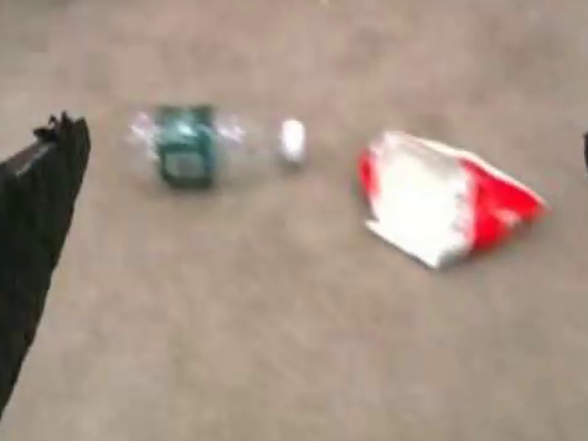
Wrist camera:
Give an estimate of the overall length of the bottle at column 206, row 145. Approx. 176mm.
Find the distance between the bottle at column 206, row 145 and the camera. Approx. 597mm.
